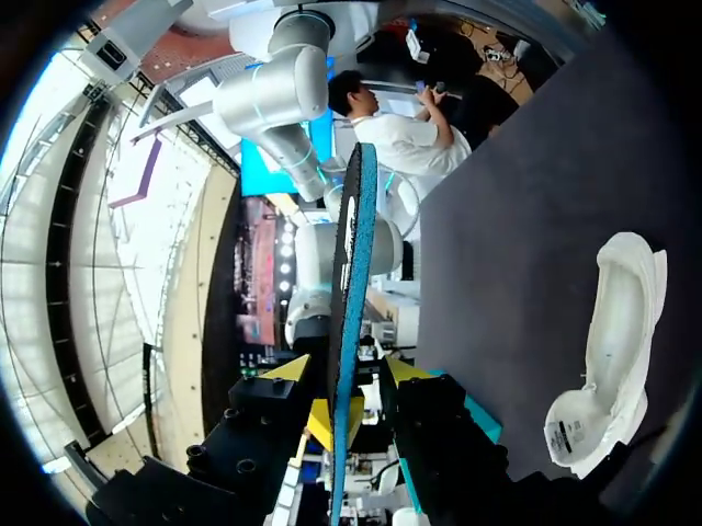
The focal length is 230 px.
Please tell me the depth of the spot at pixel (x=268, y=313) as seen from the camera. Its depth is about 572.6 cm.
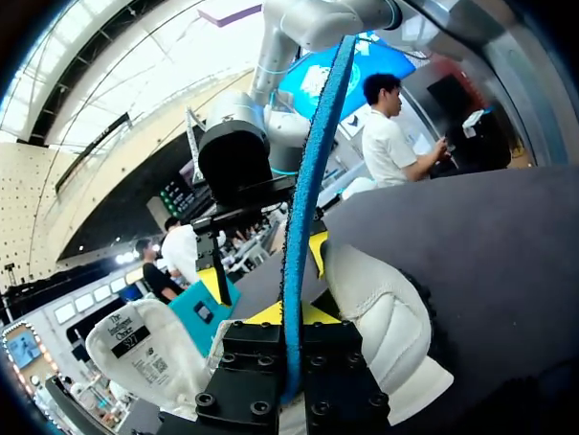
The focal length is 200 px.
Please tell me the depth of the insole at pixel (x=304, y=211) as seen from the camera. Its depth is about 6.9 cm.
